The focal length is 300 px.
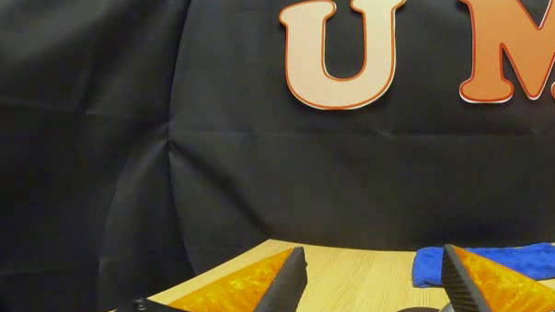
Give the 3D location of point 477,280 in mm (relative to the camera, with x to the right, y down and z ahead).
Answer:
(75, 62, 90)

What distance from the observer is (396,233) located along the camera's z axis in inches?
23.86

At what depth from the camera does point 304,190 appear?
2.256ft

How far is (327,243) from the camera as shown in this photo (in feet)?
2.273

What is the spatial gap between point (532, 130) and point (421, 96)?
255 mm

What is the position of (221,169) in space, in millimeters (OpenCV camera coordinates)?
(-145, 41, 748)

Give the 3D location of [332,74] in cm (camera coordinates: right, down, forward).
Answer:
(11.6, -20.5, 61.8)

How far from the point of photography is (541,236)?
1.457 ft

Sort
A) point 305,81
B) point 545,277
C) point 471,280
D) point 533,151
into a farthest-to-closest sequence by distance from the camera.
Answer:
point 305,81
point 533,151
point 545,277
point 471,280

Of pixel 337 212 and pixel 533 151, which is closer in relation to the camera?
pixel 533 151

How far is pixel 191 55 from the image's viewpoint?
0.779 metres

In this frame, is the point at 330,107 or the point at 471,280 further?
the point at 330,107

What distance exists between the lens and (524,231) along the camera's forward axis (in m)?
0.463

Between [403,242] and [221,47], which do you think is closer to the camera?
[403,242]

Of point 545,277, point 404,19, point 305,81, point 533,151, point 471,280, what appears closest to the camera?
point 471,280

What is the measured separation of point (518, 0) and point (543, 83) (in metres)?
0.224

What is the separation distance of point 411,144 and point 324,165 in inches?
7.93

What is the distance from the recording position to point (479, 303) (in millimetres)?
74

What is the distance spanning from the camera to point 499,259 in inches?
17.05

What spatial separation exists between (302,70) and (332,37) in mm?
111

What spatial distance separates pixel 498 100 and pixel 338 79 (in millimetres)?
347

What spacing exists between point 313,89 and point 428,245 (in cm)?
47.9

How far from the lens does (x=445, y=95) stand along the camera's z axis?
0.504 m
